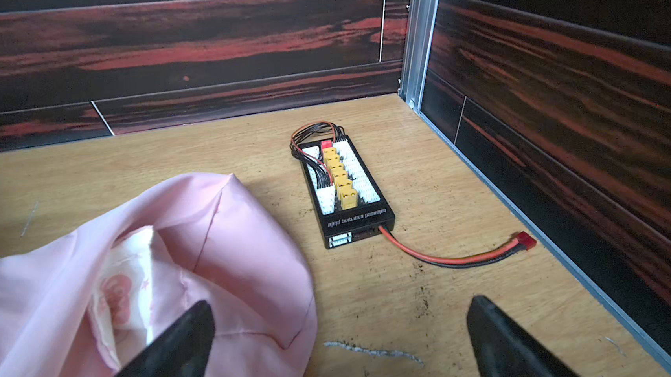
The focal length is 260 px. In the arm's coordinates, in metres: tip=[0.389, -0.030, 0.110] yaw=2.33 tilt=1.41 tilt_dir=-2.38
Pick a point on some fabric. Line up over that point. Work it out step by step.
Fabric: at (30, 348)
Spot straight below the gripper: below the image
Gap right in the image ≈ -0.143 m
Gap up in the image ≈ 0.008 m
Image right, in the arm's axes = (cos(yaw), sin(yaw)) = (cos(2.33), sin(2.33)) = (-0.688, 0.725)
Image up, in the arm's axes = (-sin(yaw), cos(yaw)) = (-0.725, -0.688)
Move = gap right × image right + gap up × image up = -0.143 × (-0.688, 0.725) + 0.008 × (-0.725, -0.688) = (0.093, -0.109) m
Target = tip + move = (0.389, -0.030) + (0.093, -0.109) = (0.482, -0.139) m
Distance to move = √(0.093² + (-0.109)²) = 0.143 m
Lined up already (within 0.02 m)? 0.143 ≥ 0.02, so no
